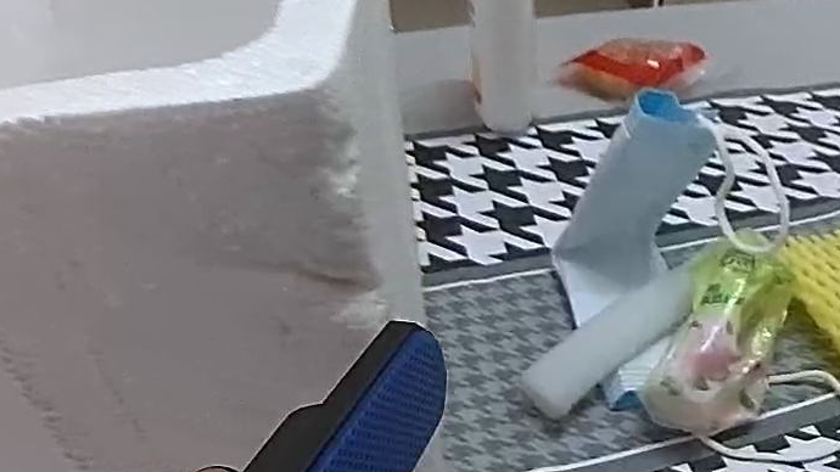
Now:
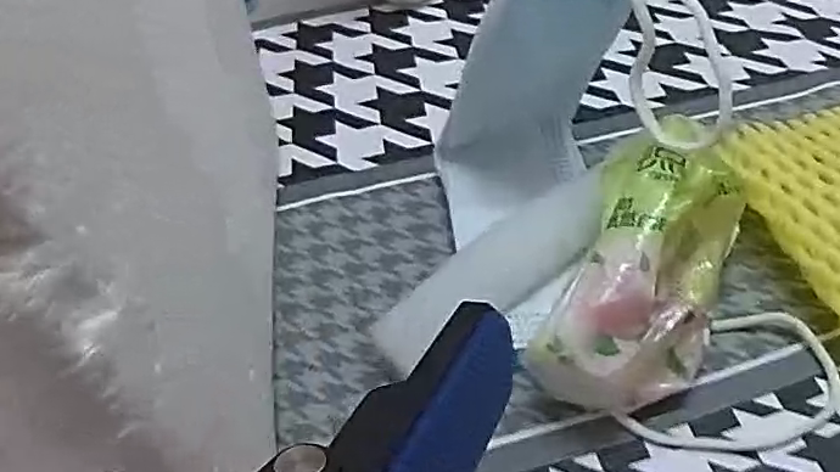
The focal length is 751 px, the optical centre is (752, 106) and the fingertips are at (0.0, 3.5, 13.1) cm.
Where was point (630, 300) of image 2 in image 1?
[719, 352]
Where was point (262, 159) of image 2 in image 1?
[411, 253]
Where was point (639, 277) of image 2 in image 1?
[726, 337]
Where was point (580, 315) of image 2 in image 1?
[684, 362]
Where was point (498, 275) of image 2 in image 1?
[614, 340]
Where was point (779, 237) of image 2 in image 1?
[816, 318]
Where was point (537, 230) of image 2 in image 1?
[641, 310]
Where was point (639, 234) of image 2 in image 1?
[725, 307]
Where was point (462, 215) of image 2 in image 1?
[578, 299]
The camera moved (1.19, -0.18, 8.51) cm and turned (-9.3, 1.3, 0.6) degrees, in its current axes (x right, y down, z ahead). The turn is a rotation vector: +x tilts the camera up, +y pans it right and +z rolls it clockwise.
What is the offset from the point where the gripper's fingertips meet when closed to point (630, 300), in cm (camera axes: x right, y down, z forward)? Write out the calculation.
In image 1: (719, 352)
Lens distortion: too large to triangulate
Estimated depth: about 16.3 cm
Right of the camera = (x - centre x) * depth / focal length = (630 - 752) * 16.3 / 751 = -2.6 cm
Down from the camera = (y - centre y) * depth / focal length = (300 - 106) * 16.3 / 751 = 4.2 cm
Offset = (right, down, depth) - fingertips = (-2.6, 4.2, 16.3) - (0.0, 3.5, 13.1) = (-2.6, 0.7, 3.2) cm
Would closing now pinch that exact spot? no
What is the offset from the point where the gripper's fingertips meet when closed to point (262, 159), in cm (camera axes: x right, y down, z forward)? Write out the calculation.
In image 1: (411, 253)
Lens distortion: too large to triangulate
Estimated depth: about 20.4 cm
Right of the camera: about -15.8 cm
Down from the camera: about 1.7 cm
Offset = (right, down, depth) - fingertips = (-15.8, 1.7, 20.4) - (0.0, 3.5, 13.1) = (-15.8, -1.8, 7.3) cm
Would closing now pinch that exact spot? no
